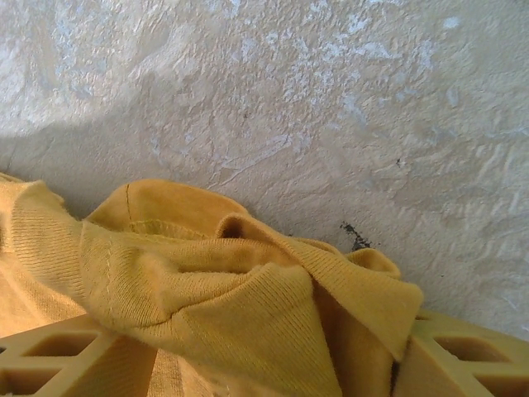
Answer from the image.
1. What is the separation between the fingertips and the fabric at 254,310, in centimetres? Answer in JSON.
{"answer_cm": 3.2}
